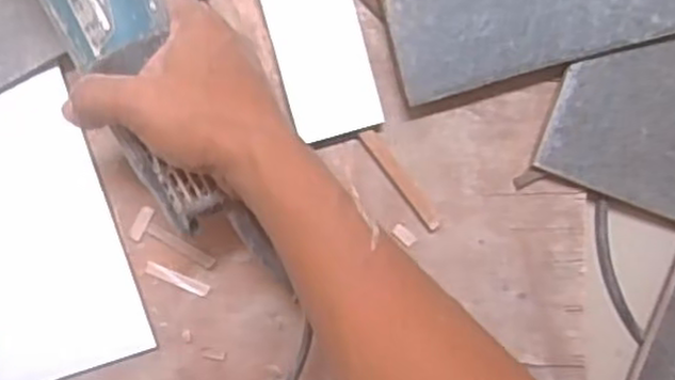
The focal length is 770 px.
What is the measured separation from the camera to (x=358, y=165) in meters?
0.511

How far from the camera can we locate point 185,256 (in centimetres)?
50.0

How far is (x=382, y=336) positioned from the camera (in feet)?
1.056

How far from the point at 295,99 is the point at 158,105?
135 mm

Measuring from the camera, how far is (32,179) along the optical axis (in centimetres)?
47.4

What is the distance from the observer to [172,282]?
19.62 inches

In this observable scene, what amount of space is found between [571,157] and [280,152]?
0.753ft

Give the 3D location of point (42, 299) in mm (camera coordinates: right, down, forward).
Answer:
(-189, 70, 481)

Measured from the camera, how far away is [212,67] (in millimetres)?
383

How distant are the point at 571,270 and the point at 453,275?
80mm

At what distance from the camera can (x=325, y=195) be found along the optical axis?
1.154 feet

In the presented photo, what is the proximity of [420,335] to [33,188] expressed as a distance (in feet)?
0.917

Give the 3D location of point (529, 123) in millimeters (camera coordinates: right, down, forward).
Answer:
(128, -43, 522)

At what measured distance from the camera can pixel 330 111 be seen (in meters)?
0.491

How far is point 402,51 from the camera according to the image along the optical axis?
0.490 meters

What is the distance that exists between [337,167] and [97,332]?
0.190m

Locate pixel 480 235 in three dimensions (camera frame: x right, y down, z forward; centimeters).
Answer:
(9.6, 3.1, 51.9)
